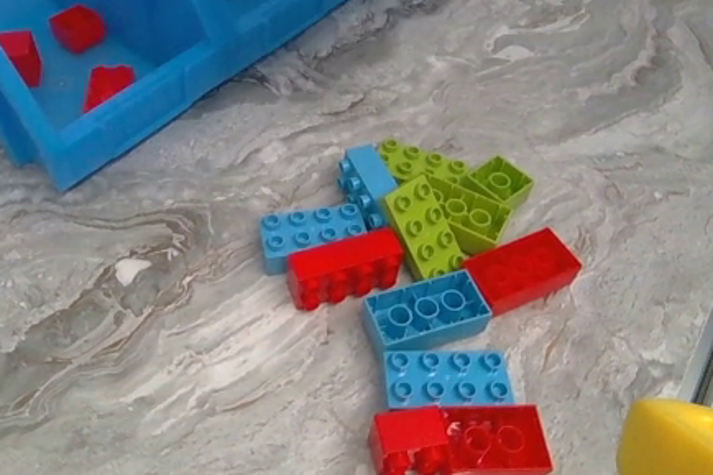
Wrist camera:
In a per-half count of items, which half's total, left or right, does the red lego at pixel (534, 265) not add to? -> left
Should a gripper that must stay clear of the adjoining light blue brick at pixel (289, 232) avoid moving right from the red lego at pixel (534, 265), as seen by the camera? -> no
